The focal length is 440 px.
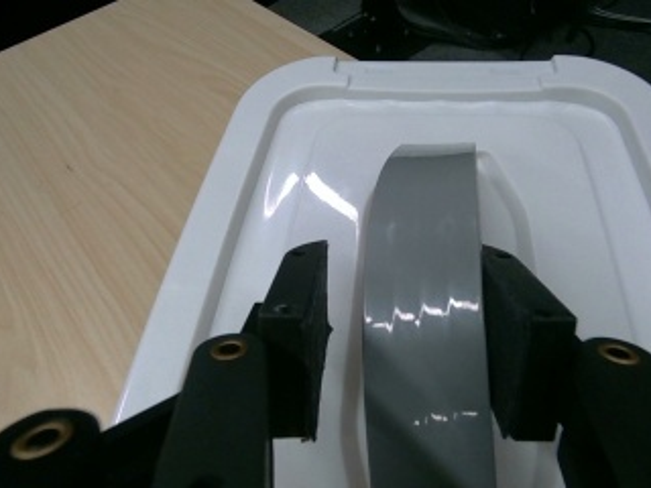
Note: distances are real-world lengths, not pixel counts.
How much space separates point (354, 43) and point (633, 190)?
5.088 feet

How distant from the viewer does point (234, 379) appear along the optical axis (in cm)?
6.2

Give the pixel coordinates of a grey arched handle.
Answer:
[426,295]

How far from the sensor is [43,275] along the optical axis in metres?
0.314

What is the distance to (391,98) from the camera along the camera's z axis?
18.2 cm

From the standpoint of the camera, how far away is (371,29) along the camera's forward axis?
4.991 feet

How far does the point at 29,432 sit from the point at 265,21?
1.611 feet

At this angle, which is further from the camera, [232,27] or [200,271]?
[232,27]

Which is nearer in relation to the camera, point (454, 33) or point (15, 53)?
point (15, 53)

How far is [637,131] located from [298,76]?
0.133 meters

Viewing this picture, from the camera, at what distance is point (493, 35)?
58.85 inches

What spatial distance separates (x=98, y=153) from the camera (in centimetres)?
37.9

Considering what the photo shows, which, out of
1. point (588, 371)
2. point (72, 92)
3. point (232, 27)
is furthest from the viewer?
point (232, 27)

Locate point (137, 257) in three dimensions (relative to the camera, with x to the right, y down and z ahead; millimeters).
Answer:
(-129, 9, 314)

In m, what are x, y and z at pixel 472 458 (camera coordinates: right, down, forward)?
(0.025, 0.036, 0.072)

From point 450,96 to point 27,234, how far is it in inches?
12.51

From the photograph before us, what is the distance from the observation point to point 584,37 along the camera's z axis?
4.955 ft

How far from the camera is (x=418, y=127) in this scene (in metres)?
0.177
